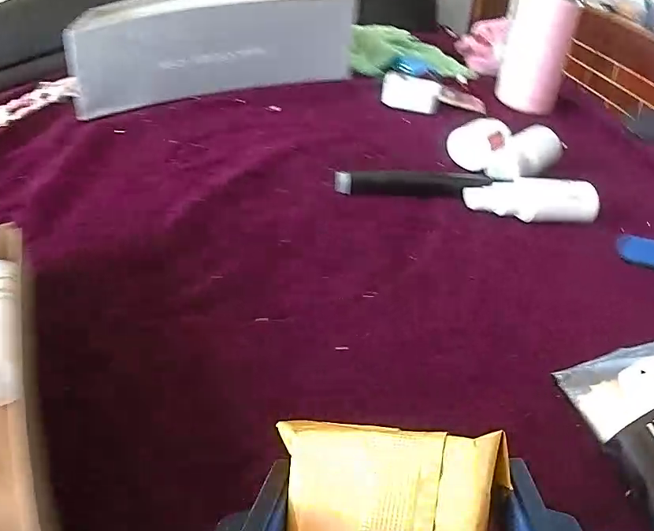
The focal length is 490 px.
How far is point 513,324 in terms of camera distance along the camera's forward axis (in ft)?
0.78

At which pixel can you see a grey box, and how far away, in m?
[211, 47], 0.429 m

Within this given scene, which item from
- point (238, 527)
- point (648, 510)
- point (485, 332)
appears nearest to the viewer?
point (238, 527)

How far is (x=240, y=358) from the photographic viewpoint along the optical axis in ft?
0.72

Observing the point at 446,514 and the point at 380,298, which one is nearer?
the point at 446,514

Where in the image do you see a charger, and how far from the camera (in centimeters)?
[412, 92], 43.7 centimeters

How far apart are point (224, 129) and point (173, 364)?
25.3cm

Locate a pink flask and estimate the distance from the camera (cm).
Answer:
[538,55], 43.5 cm

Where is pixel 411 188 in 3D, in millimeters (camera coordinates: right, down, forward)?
(57, -53, 325)

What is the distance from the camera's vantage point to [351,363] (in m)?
0.22

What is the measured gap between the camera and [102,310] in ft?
0.80

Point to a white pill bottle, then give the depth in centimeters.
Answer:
[530, 150], 34.4 centimeters

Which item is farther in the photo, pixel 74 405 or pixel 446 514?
pixel 74 405

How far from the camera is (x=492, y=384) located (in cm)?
21.0

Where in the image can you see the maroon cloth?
(250, 260)

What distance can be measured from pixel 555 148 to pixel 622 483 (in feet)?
0.93

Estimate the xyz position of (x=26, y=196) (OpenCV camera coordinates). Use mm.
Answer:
(-241, -65, 331)

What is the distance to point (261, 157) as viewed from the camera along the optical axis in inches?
14.26

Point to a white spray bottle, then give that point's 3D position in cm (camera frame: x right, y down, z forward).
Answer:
(538, 202), at (14.0, -4.6, 30.2)

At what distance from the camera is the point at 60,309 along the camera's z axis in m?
0.24

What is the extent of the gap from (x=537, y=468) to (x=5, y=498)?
0.760 ft

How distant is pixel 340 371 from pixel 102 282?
0.15 metres

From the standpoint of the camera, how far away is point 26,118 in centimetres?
44.1
